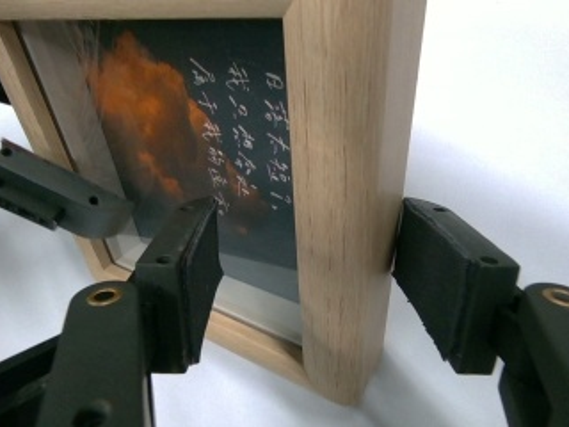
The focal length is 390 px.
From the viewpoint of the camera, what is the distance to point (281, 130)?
0.09 m

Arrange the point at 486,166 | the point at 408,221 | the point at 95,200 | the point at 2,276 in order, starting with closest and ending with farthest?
the point at 408,221, the point at 95,200, the point at 486,166, the point at 2,276

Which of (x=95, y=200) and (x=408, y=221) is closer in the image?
(x=408, y=221)

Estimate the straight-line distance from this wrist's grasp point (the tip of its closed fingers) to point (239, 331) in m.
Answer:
0.04

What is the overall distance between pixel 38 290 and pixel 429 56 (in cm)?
23.0

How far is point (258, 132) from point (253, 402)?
0.321 feet

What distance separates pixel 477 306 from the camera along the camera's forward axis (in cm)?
7.3

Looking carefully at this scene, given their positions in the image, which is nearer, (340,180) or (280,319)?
(340,180)

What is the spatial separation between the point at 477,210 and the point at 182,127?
0.382 ft

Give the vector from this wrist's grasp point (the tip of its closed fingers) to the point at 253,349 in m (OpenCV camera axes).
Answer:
(-0.016, 0.034, 0.006)

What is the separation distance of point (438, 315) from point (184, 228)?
5.7 cm

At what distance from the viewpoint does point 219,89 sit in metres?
0.09

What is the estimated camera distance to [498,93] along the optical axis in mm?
179

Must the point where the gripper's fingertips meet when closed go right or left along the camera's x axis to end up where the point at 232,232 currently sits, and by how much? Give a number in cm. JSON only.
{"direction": "left", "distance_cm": 2.1}

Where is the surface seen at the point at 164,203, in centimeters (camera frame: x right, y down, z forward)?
(-4.0, -0.3, 12.7)

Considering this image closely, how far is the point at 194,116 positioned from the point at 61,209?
54mm

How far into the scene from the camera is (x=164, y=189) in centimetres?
12.2

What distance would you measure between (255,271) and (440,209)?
5.5 centimetres

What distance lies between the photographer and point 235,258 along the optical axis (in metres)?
0.12

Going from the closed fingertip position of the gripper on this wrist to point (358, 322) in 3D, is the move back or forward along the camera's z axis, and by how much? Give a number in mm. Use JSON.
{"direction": "back", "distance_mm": 25}

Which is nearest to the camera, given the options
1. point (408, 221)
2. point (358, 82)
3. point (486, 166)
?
point (358, 82)

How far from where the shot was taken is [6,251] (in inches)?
7.99

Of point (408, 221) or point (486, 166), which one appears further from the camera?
point (486, 166)

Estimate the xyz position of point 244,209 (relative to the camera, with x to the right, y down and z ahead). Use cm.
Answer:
(-1.1, -0.1, 10.3)

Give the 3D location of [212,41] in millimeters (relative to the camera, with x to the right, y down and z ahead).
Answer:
(-16, -39, 86)

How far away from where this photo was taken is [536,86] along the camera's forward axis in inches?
6.93

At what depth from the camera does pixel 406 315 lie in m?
0.14
